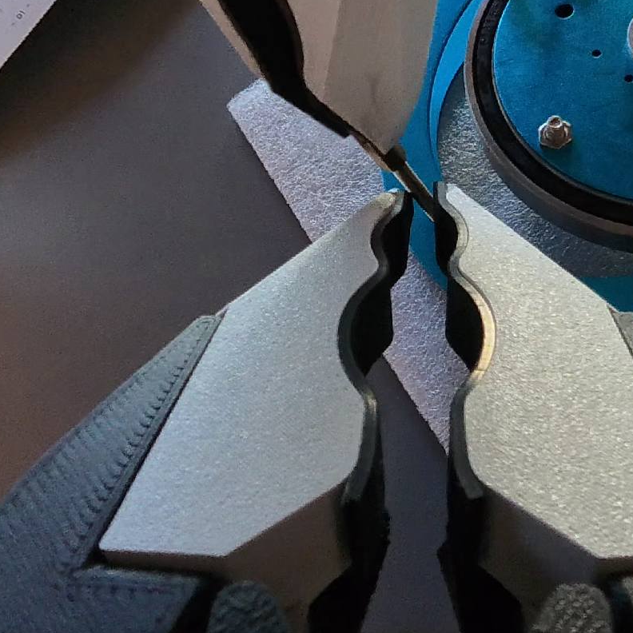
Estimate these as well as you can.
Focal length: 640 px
Please determine how far apart pixel [610, 375] and pixel [25, 193] are. Give it in centimeters.
19.9
Pixel [318, 344] closer than 5cm to the lens? Answer yes or no.
No
Report the depth value at pixel [25, 193]. Give it in centimeters.
22.4
Which is the more faraway one, pixel [190, 12] or pixel [359, 276]?
pixel [190, 12]
